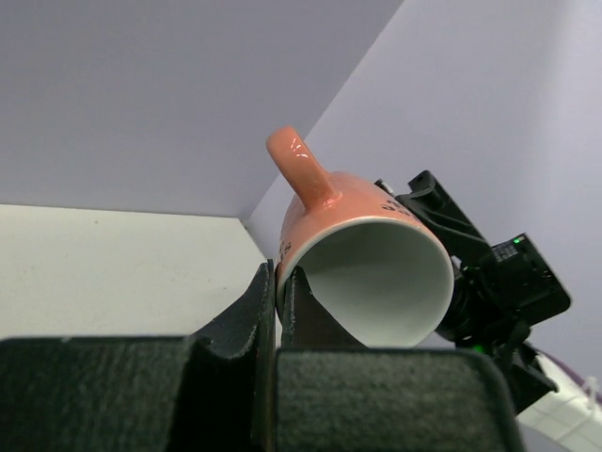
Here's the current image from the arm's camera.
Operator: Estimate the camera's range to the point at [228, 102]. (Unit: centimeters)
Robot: 74.6 cm.
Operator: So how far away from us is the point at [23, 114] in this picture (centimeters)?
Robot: 54.8 cm.
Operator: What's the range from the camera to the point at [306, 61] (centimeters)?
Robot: 78.5 cm.
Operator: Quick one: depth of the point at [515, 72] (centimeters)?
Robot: 68.5 cm.
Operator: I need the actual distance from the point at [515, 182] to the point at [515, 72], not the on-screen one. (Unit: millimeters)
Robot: 208 mm.
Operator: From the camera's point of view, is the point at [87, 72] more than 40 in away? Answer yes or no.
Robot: No.
